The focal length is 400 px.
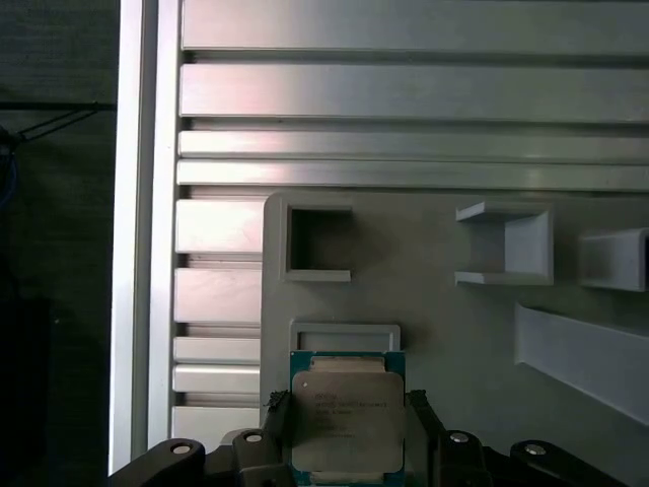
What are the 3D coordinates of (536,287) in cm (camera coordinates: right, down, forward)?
(11.9, 2.2, 22.3)

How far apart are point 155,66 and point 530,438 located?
30.3cm

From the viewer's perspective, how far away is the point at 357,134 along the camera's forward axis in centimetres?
23.3

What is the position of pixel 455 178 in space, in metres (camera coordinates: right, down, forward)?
(0.076, -0.040, 0.230)

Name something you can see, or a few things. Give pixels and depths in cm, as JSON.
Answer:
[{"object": "cpu", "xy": [347, 431], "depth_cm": 15.1}]

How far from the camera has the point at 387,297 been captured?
223 millimetres

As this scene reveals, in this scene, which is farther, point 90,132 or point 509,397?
point 90,132

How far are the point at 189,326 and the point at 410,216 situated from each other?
14.2 centimetres

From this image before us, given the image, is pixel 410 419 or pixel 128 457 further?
pixel 128 457

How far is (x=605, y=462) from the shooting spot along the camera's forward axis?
22.0cm

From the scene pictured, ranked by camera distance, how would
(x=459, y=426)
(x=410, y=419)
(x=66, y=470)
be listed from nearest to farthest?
1. (x=410, y=419)
2. (x=459, y=426)
3. (x=66, y=470)

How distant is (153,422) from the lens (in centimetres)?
23.1

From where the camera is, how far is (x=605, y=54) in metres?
0.23

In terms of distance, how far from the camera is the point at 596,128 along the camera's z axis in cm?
23.1

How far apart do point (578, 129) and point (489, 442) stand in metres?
0.19

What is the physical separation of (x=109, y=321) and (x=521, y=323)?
3.638 feet

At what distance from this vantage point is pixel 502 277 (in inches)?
7.25

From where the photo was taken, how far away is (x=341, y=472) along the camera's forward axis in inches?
5.95
